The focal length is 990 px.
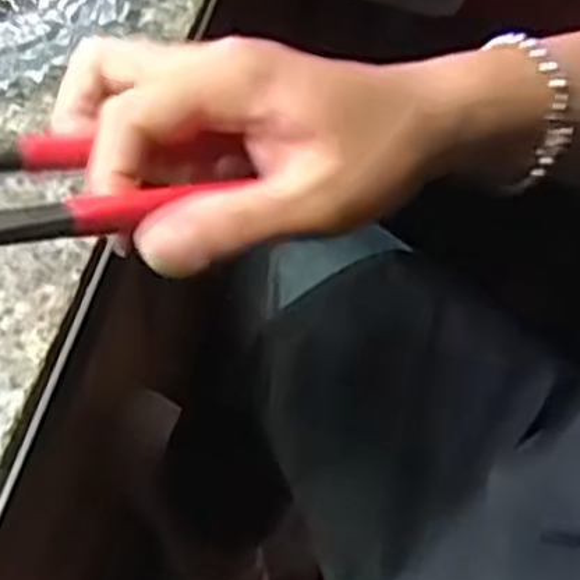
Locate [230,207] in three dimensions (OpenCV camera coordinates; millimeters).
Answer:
(-17, -24, 289)

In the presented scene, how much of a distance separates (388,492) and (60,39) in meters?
0.28

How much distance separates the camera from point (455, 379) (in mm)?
510

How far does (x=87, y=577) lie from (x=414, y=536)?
0.76 metres

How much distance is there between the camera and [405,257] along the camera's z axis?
570 millimetres

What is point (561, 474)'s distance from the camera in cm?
35.2

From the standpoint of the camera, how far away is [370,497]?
1.713ft

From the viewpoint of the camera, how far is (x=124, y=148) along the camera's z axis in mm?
292

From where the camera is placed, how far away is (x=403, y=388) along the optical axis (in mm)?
510

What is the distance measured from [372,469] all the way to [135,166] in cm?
27.5

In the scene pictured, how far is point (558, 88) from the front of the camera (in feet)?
1.12

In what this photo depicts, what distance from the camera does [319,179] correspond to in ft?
0.97

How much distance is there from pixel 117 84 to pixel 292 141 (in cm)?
6.2

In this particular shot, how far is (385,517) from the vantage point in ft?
1.71

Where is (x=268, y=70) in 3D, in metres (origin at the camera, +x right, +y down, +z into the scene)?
(-0.007, -0.068, 0.302)

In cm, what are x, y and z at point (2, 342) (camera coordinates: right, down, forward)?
(-11.3, 2.0, 38.6)

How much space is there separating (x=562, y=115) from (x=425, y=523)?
0.25 metres

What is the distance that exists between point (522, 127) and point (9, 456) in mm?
222
